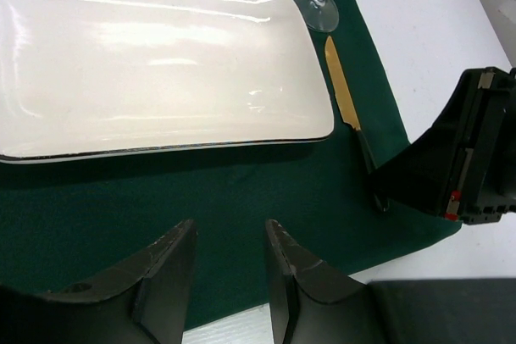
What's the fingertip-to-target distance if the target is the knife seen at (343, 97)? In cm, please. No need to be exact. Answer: ~24 cm
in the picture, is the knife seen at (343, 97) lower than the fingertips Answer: no
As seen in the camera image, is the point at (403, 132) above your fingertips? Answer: yes
